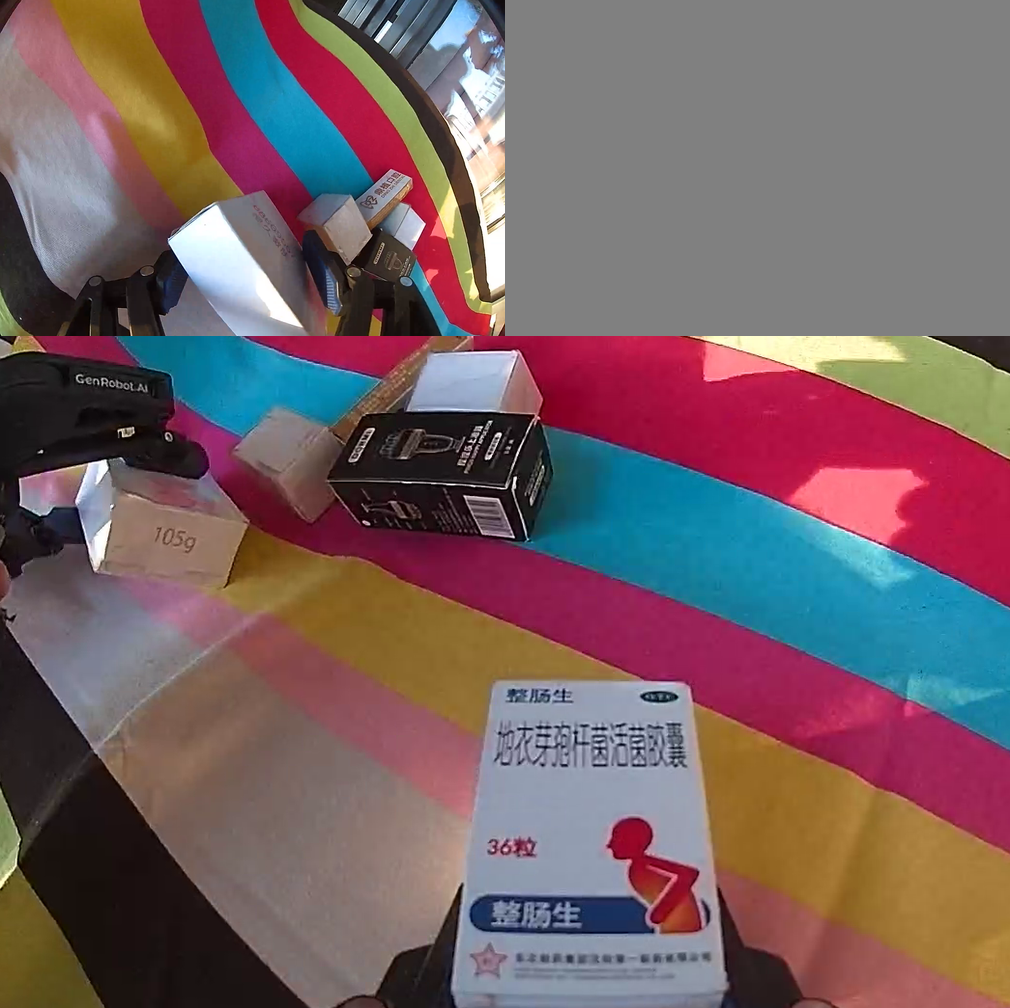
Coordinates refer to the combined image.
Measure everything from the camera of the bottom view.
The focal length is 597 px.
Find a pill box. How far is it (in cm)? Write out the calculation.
Position in the image: (592, 853)
Edges: (464, 868), (714, 868)
Apparent size = 714 − 464 = 250 px
Real size ≈ 4.1 cm
Depth = focal length × real size ÷ apparent size = 597 × 4.1 ÷ 250 = 9.8 cm
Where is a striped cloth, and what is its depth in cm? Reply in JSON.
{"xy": [970, 652], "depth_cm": 18.2}
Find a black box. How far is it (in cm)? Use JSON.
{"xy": [443, 473], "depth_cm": 20.1}
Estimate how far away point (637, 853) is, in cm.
9.7
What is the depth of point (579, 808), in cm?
10.3
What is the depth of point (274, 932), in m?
0.12
